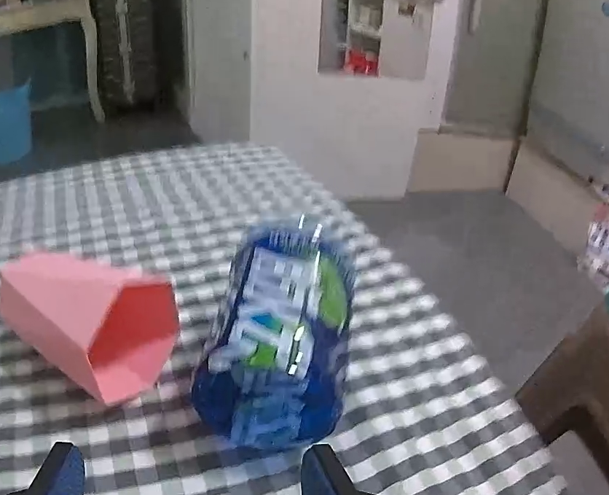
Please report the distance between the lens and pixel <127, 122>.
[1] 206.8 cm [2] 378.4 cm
1
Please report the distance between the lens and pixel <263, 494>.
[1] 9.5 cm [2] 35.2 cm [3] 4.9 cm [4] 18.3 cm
4
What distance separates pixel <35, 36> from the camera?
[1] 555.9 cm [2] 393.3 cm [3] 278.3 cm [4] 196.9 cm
4
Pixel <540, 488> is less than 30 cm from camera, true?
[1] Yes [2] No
1
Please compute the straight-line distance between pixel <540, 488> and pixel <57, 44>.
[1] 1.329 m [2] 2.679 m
2
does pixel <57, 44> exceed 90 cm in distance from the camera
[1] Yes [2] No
1
